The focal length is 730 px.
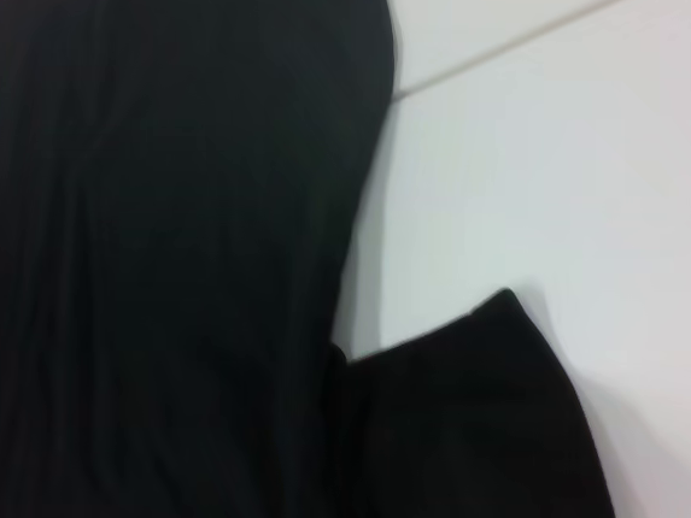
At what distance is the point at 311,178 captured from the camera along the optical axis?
36.9 cm

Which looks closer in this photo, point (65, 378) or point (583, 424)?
point (583, 424)

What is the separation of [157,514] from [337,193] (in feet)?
0.563

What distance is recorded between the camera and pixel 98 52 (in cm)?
51.5

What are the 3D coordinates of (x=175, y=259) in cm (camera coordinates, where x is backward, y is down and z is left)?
(-39.9, 0.0, 9.2)

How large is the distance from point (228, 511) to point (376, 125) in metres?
0.191

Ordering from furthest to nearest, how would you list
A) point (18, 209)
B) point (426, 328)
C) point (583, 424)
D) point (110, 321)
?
point (18, 209) → point (110, 321) → point (426, 328) → point (583, 424)

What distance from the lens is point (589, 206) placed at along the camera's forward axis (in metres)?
0.289

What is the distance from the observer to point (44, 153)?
504 millimetres

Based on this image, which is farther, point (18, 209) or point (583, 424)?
point (18, 209)

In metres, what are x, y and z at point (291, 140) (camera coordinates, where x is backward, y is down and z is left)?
(-0.387, -0.063, 0.029)

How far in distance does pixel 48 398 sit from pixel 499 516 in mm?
265

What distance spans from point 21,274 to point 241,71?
190mm

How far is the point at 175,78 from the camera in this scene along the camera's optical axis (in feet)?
1.504

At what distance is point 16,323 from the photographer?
450 mm

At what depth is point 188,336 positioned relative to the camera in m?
0.373

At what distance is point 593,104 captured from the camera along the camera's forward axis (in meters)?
0.304

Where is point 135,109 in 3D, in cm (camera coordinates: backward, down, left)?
(-46.8, -9.5, 13.3)

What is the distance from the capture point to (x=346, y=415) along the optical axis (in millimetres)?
307

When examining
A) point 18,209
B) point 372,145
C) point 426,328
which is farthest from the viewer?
point 18,209

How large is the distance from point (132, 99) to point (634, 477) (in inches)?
14.64

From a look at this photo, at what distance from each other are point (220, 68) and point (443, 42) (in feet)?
0.483

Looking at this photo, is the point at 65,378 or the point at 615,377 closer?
the point at 615,377
